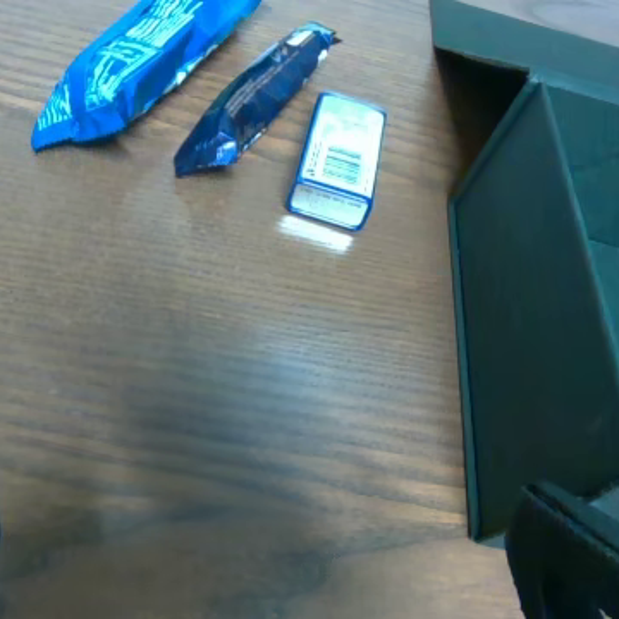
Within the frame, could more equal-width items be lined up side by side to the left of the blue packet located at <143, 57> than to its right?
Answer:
no
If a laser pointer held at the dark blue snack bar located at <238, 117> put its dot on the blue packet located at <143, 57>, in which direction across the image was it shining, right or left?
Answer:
left
